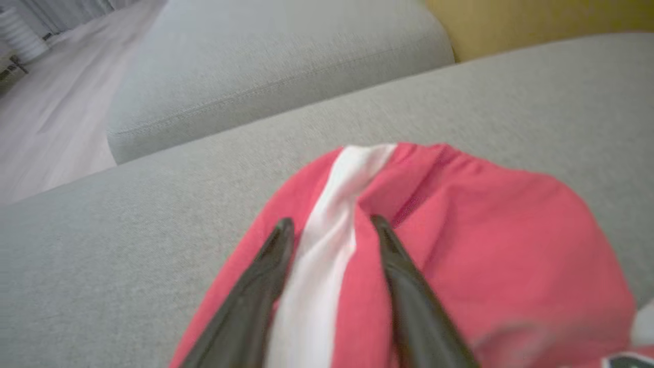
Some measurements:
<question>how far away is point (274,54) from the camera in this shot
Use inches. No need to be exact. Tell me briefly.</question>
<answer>Point (274,54) is at a depth of 14 in.</answer>
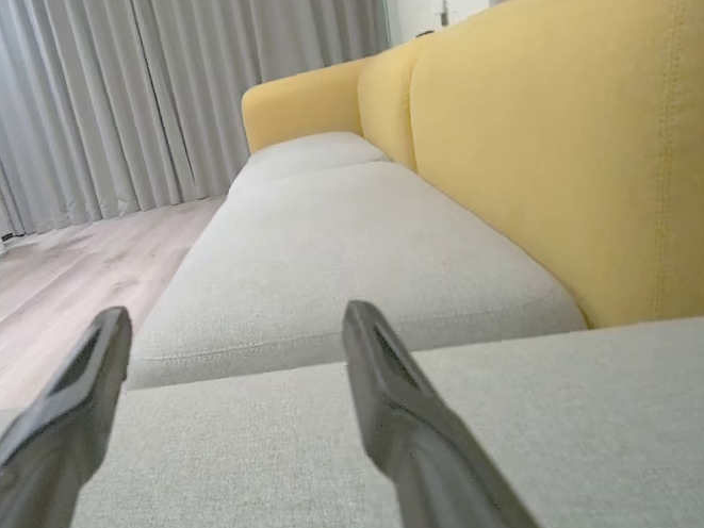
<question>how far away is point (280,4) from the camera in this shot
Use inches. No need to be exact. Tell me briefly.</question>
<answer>Point (280,4) is at a depth of 136 in.</answer>
